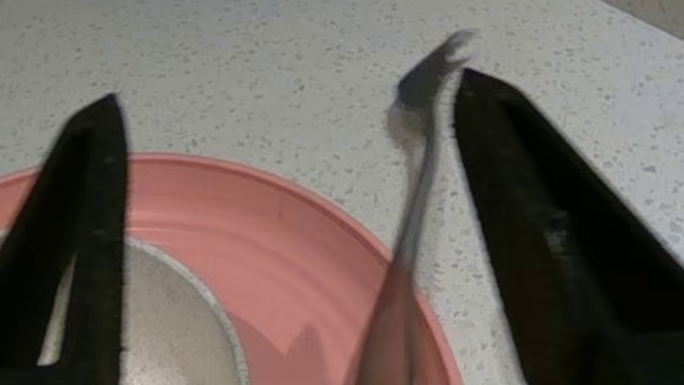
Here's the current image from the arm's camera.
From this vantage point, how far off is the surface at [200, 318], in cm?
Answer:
Estimated at 19.5 cm.
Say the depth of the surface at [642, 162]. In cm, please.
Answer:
27.9 cm or so.
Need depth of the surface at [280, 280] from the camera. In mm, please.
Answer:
Looks like 230 mm.
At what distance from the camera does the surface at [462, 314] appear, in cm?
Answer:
Around 24.1 cm.
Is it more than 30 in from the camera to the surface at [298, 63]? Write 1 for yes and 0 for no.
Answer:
0
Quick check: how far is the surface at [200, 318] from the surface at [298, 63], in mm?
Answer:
About 162 mm apart.
